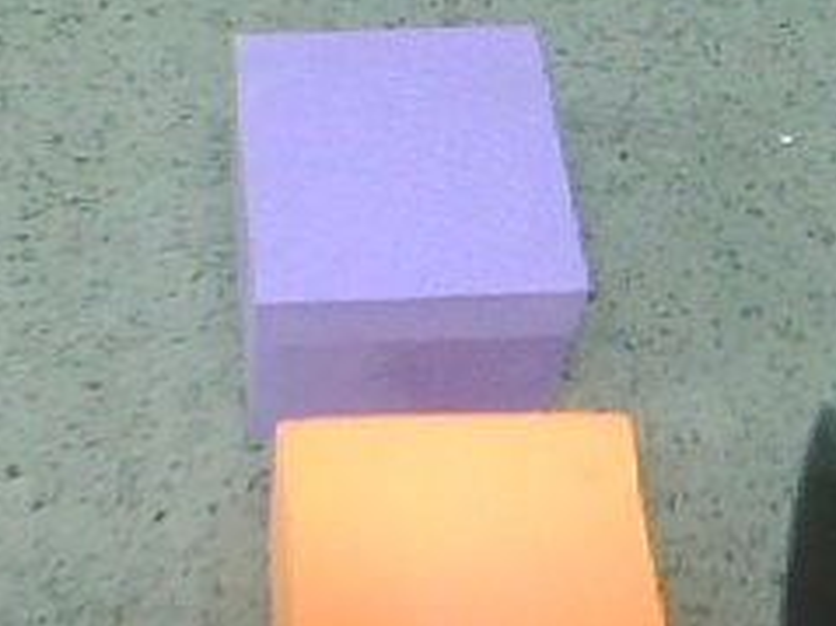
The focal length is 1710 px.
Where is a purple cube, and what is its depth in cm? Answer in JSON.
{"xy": [414, 278], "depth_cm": 30.6}
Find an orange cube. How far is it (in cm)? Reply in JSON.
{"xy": [470, 624], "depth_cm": 27.0}
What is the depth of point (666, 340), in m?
0.366
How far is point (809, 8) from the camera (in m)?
0.418
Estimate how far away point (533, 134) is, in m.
0.323
